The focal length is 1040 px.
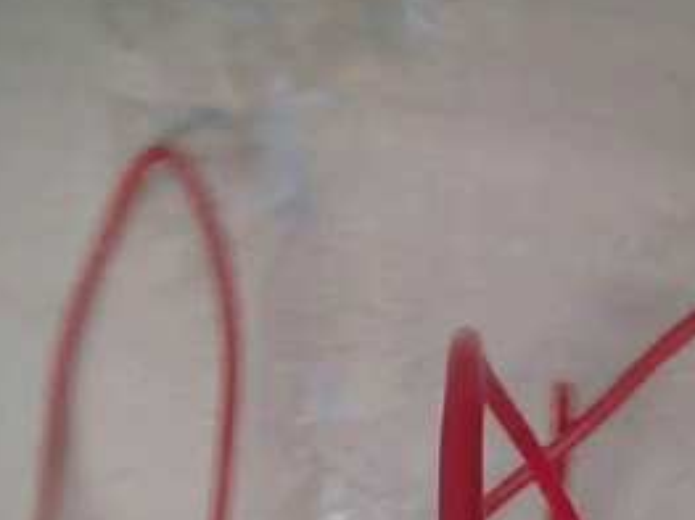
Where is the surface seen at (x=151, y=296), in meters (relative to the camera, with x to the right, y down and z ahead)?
(-0.041, 0.008, 0.232)

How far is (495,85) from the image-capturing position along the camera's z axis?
0.620 ft

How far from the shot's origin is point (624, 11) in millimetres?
176

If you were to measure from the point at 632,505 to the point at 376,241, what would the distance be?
0.069 m

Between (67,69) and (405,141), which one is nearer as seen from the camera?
(405,141)

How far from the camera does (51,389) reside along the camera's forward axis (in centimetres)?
24.9

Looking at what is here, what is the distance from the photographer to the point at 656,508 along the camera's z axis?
0.177m

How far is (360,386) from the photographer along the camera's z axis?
0.207 meters

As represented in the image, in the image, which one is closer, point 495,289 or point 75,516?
point 495,289

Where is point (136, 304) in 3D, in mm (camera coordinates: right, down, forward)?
(-45, 10, 235)

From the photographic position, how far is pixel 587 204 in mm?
181

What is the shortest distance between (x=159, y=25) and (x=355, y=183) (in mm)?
58

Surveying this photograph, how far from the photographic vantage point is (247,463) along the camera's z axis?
0.221m

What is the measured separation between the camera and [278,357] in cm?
21.6

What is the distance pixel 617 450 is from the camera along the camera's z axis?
0.591ft

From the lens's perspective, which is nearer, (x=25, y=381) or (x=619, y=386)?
(x=619, y=386)

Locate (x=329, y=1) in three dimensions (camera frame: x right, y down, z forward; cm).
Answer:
(-0.3, -5.0, 20.6)

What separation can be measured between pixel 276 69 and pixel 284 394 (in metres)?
0.066

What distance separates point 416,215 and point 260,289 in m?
0.039

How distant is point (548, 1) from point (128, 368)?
0.121 m

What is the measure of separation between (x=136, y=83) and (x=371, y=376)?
0.082m
